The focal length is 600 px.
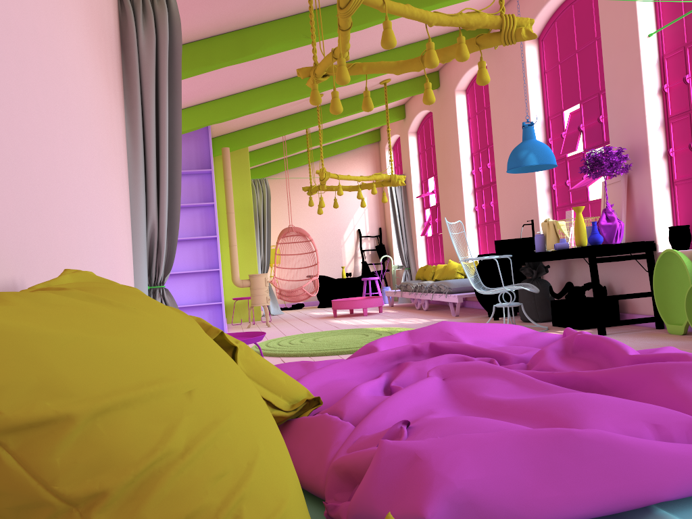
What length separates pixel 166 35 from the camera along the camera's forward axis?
12.9 ft

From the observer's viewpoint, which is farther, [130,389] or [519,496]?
[519,496]

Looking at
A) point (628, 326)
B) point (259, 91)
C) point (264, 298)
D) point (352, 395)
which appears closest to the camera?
point (352, 395)

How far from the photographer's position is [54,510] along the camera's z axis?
30.7 inches

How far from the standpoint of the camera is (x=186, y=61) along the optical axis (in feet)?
18.6

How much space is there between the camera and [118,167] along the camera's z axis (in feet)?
11.4

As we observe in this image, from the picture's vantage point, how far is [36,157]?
1.89 meters

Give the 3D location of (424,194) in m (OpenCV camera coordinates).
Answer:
(1.53, -1.39, 11.68)

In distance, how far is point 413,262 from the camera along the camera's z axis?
12560 mm

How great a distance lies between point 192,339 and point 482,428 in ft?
2.01

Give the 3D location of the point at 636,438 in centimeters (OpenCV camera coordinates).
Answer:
(59, 35, 121)

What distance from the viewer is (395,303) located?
1256 centimetres

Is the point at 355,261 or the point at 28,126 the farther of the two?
the point at 355,261

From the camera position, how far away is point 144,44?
3.93m

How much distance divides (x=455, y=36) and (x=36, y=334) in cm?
849

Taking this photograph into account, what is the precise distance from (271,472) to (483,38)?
160 inches

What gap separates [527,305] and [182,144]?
5242 millimetres

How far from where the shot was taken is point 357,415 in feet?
5.14

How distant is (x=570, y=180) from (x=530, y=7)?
2205 mm

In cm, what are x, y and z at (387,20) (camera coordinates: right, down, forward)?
(26, -154, 377)

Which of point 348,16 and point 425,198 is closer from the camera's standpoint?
point 348,16

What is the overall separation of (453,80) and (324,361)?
8451 mm

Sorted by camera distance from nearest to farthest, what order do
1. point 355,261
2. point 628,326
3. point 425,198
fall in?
point 628,326
point 425,198
point 355,261
